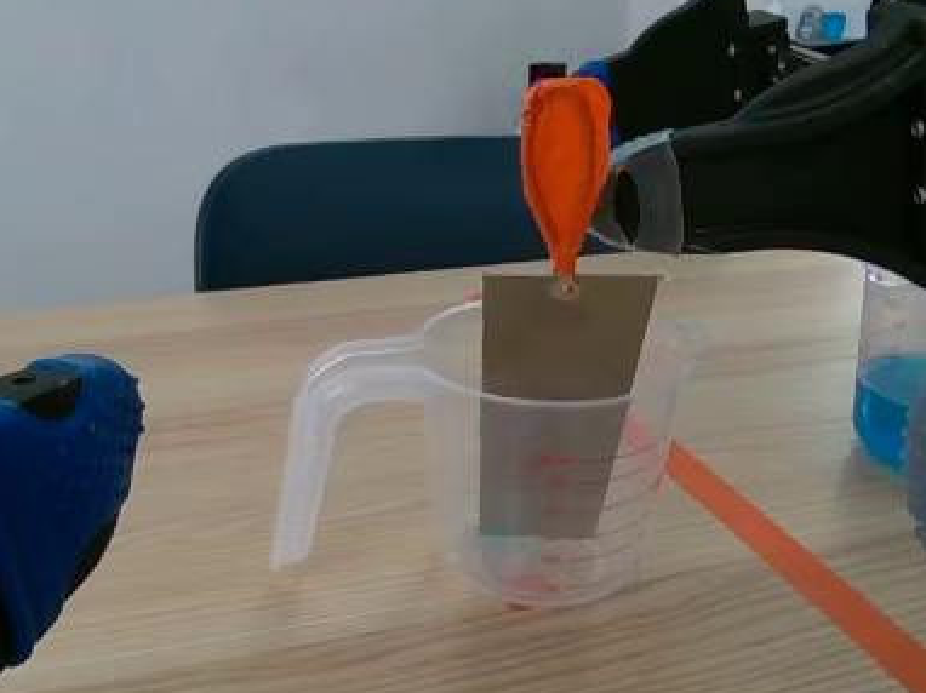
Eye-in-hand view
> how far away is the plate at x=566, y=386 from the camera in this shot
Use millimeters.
around 292 mm
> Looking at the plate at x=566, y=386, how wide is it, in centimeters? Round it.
around 4 cm
